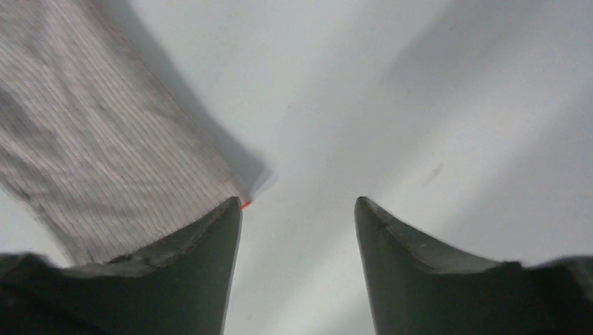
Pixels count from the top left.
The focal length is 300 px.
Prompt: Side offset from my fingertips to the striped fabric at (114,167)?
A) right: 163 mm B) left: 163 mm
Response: B

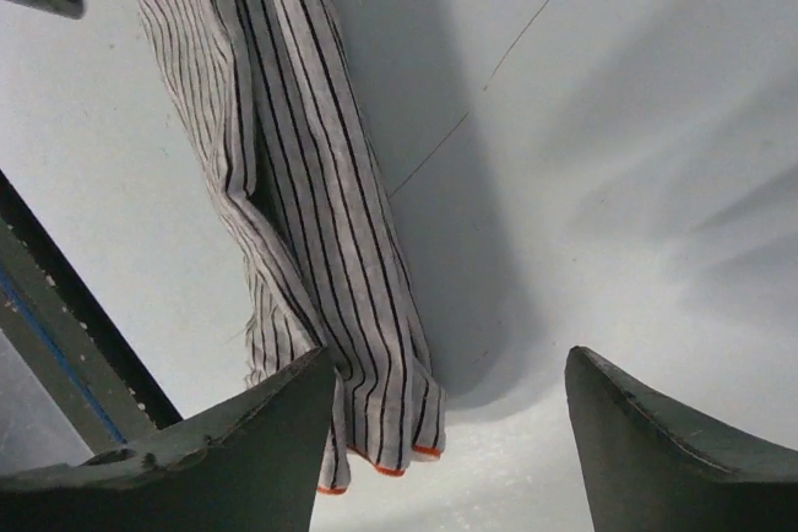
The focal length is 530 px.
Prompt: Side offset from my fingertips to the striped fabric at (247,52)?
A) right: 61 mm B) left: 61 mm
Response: B

